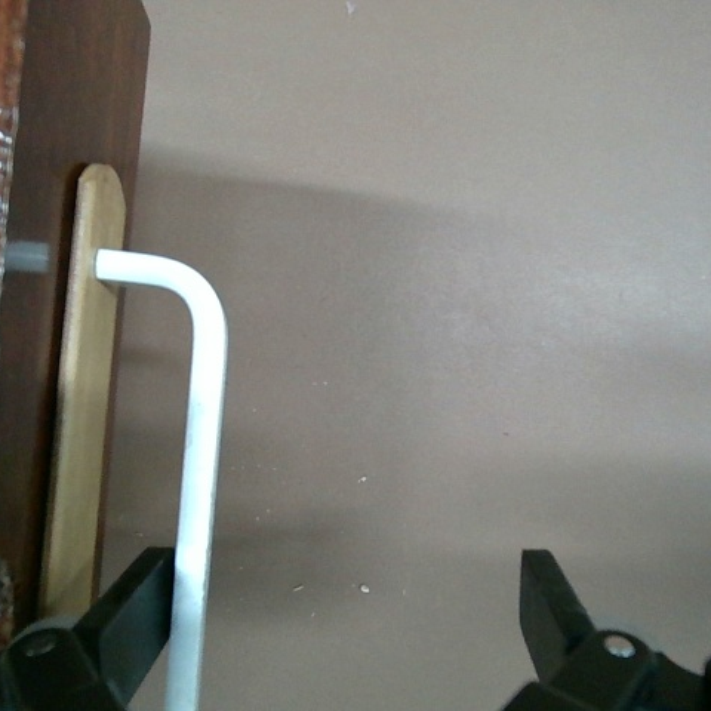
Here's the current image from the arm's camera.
* **fingertip-to-handle bar at (199, 474) distance (inches):** 2
